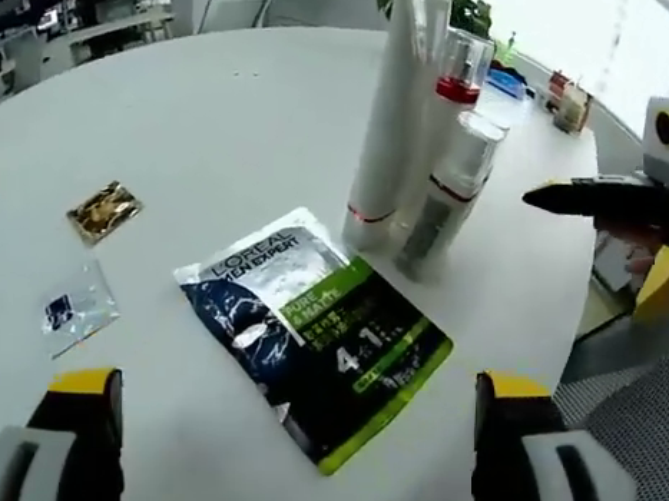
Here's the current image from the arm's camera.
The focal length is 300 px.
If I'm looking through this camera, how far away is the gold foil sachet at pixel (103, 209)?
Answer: Its depth is about 21.0 centimeters.
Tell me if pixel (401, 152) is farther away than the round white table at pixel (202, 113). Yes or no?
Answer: no
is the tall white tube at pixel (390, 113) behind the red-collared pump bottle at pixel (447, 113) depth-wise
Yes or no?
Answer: no
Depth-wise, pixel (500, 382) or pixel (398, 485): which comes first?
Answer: Pixel (500, 382).
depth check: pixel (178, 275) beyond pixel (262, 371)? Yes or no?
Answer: yes
